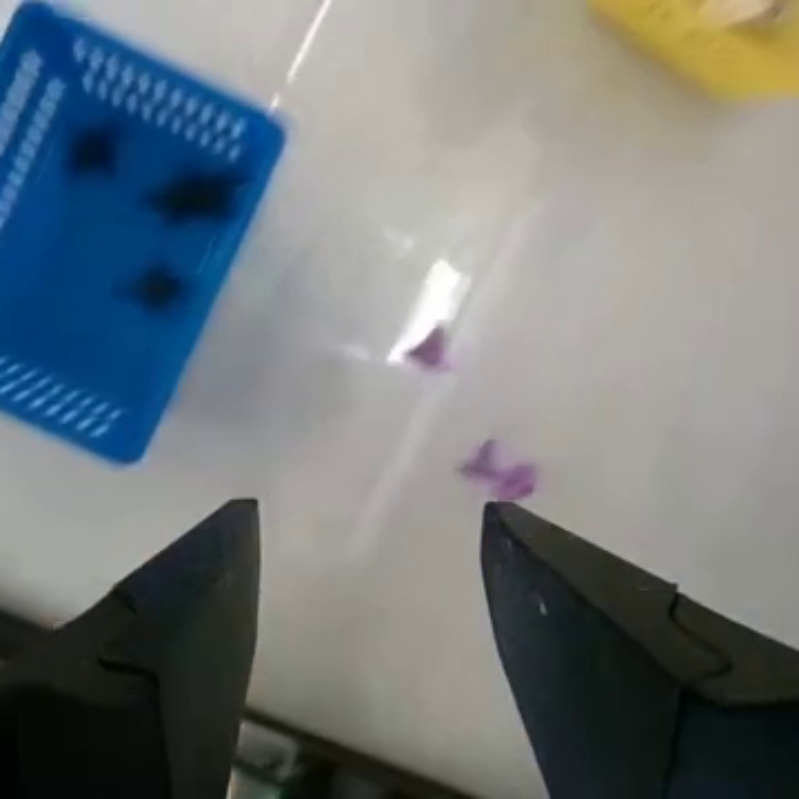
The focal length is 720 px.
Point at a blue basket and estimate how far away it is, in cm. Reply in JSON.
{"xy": [112, 163], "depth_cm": 32.7}
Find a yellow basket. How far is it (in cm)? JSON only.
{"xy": [786, 56], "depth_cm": 32.7}
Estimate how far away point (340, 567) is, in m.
0.36
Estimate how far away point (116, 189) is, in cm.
32.9
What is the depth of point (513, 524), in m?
0.10
